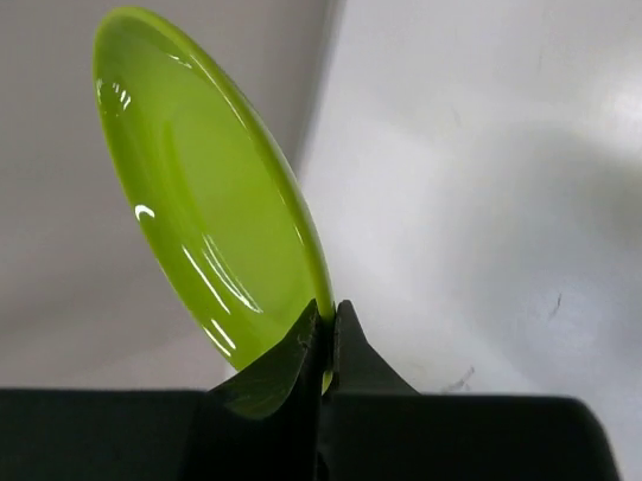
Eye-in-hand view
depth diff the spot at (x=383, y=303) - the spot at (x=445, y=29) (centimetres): 7
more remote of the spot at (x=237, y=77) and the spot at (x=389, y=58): spot at (x=237, y=77)
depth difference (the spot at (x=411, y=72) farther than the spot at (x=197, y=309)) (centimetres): 12
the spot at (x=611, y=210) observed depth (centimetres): 23
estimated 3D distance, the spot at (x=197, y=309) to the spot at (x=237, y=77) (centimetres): 32
